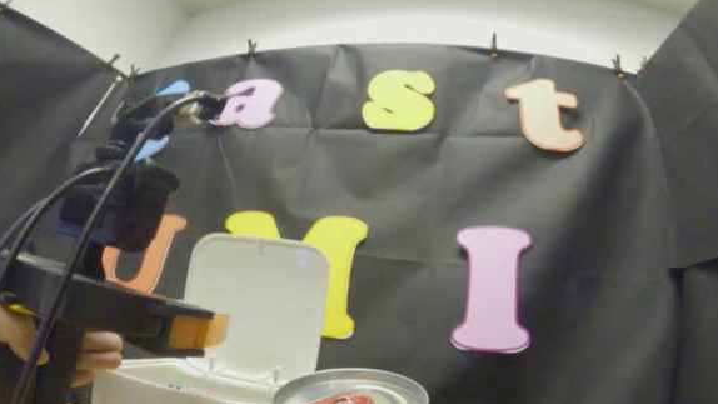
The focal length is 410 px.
How far is the point at (465, 213) located from the point at (113, 65)?
A) 95.3 in B) 36.0 in C) 58.6 in
C
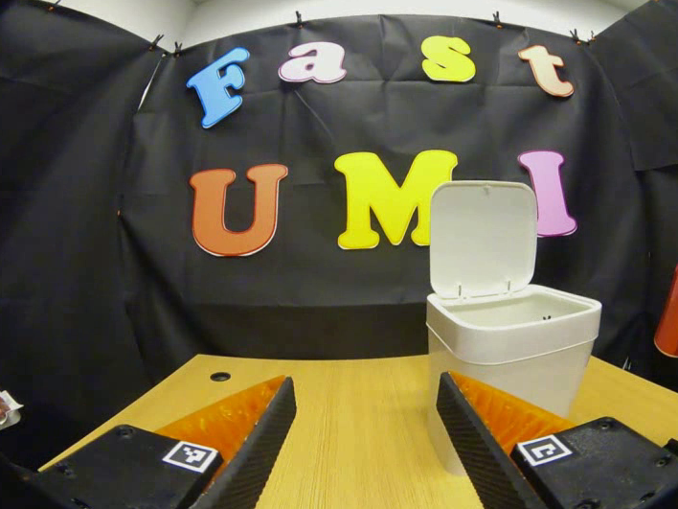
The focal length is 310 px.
How far is the garbage bin seen at (513, 342) located from the worktop seen at (350, 435)?
A) 9.0 in B) 20.3 in C) 6.0 in D) 13.5 in
D
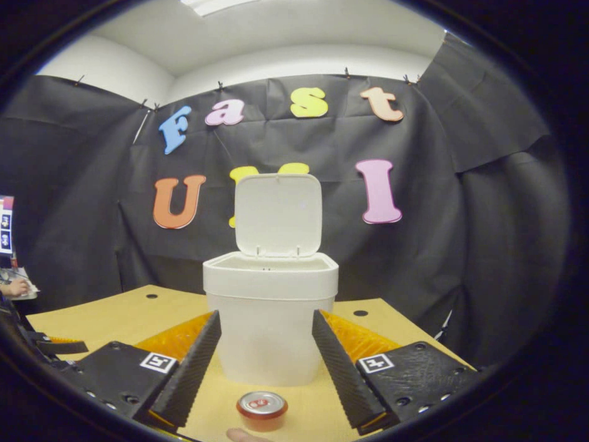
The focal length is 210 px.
How far is the point at (236, 181) located from the white garbage bin seen at (271, 320)?
A) 14.5 in B) 29.6 in
B
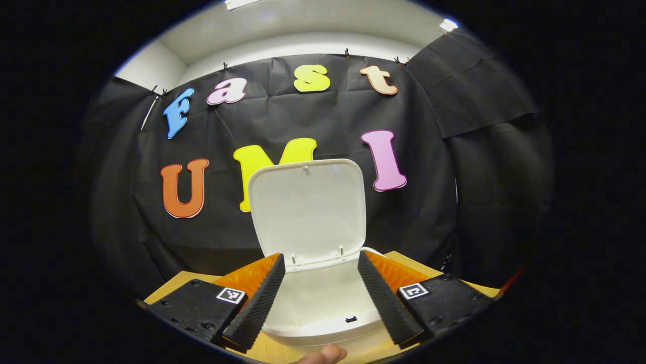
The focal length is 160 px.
How far is the point at (230, 163) located from the raised lid seen at (308, 212)?
A) 19.7 in B) 33.2 in
A
